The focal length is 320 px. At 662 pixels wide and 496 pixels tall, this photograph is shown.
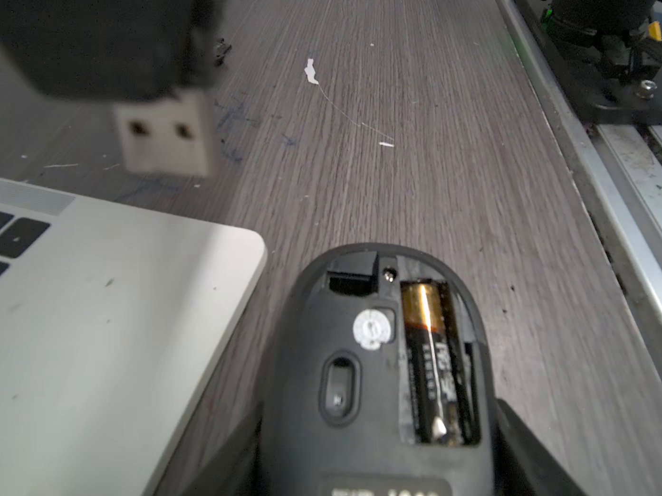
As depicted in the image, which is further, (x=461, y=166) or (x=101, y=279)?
(x=461, y=166)

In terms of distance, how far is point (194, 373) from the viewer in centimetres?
10.9

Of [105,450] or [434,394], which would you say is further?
[105,450]

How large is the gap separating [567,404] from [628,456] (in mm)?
19

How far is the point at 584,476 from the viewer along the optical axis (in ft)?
0.281

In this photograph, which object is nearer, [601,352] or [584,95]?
[601,352]

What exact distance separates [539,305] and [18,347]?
0.184 meters

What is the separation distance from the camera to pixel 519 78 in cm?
20.3

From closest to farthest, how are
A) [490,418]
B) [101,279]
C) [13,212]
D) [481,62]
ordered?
[490,418], [101,279], [13,212], [481,62]

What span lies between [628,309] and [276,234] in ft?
0.476

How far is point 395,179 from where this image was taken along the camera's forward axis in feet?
0.518

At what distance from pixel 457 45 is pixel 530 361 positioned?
22.9 centimetres

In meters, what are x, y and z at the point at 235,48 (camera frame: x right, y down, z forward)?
(-0.070, -0.141, 0.249)

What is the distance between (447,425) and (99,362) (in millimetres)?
110

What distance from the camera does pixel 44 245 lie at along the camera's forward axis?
145 millimetres

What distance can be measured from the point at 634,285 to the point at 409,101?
149 mm

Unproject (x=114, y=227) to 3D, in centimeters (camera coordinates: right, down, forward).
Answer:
(-8.9, -0.9, 14.7)

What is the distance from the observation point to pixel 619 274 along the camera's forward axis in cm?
11.9

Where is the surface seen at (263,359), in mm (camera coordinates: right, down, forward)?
(-22, 35, 114)

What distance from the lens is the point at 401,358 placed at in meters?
0.080

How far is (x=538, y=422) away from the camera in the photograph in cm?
9.4

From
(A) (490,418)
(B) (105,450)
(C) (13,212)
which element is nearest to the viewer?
(A) (490,418)

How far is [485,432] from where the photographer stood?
7.2cm
